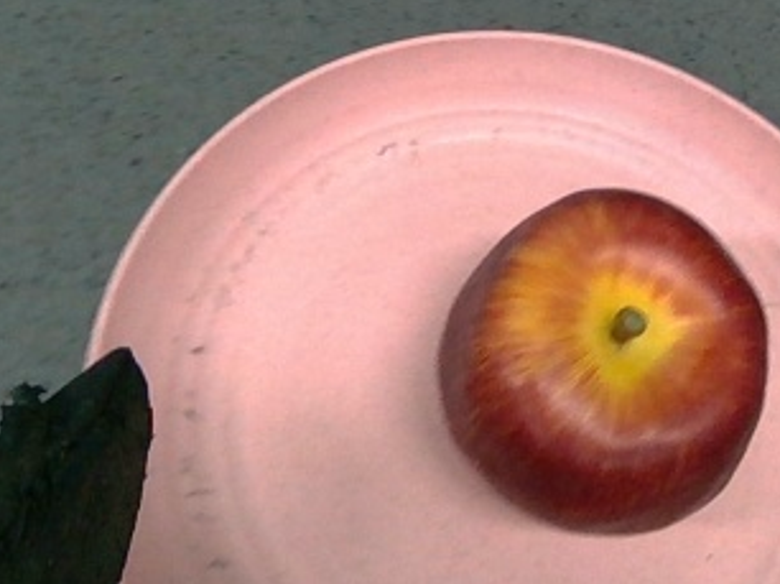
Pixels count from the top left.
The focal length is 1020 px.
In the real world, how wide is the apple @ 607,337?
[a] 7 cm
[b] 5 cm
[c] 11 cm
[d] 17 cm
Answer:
a
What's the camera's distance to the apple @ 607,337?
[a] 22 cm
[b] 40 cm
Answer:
a
